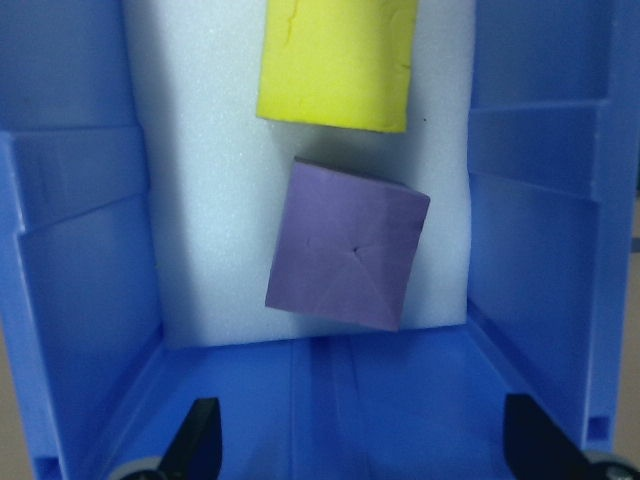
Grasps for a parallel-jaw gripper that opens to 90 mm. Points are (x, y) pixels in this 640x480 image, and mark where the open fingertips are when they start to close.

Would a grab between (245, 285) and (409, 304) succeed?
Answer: Yes

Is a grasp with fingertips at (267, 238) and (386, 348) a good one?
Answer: No

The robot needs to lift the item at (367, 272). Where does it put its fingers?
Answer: [[257, 218], [420, 252]]

